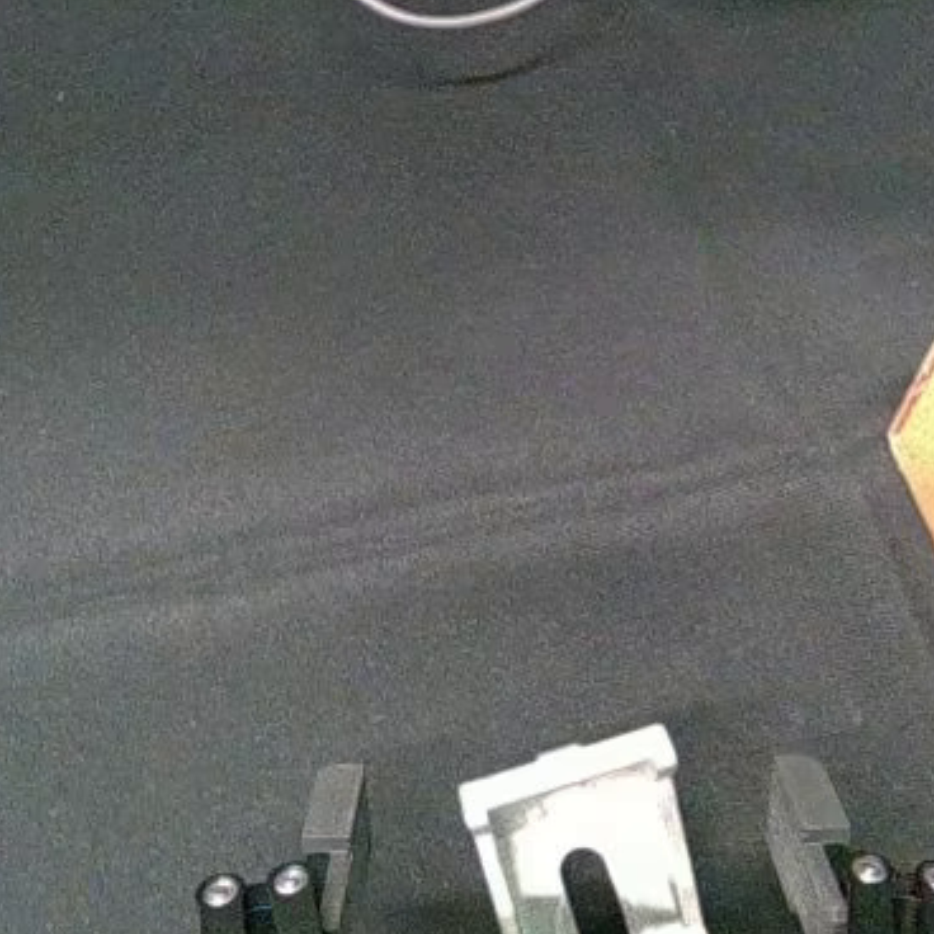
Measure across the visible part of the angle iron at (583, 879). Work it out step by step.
Physical size ~ 3.5 cm
Edges: (493, 898), (689, 857)
Size in pixels = sqrt((689 - 493)**2 + (898 - 857)**2) = 200 px
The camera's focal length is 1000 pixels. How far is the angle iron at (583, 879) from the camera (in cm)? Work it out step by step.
Depth = focal length * physical size / size in pixels = 1000 * 3.5 / 200 = 17.5 cm
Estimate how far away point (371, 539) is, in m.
0.225
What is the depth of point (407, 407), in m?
0.241
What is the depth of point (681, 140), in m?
0.278
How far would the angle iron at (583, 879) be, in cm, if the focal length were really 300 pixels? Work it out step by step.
Depth = focal length * physical size / size in pixels = 300 * 3.5 / 200 = 5.2 cm
